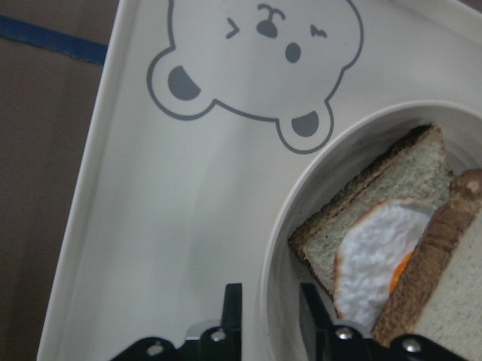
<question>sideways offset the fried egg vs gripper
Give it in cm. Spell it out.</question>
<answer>Right: six centimetres.</answer>
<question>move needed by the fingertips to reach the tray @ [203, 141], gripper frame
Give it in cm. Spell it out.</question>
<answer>Left: three centimetres, up: eight centimetres, forward: three centimetres.</answer>
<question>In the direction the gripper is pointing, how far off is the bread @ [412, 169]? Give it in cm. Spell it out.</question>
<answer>Four centimetres.</answer>
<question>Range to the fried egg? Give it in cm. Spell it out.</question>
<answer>Eighteen centimetres.</answer>
